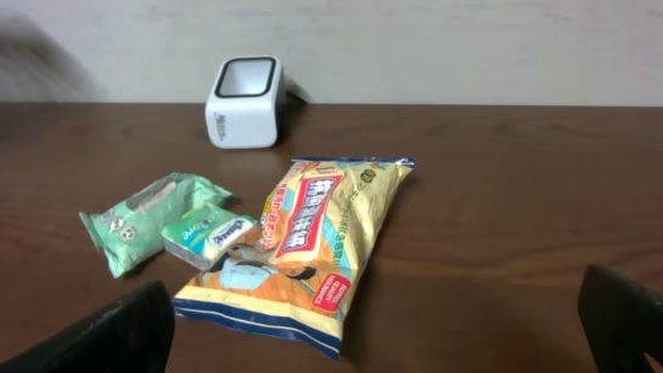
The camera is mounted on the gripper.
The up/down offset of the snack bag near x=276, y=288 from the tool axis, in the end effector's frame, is 0.106 meters down.
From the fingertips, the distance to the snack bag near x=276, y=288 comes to 0.175 meters.
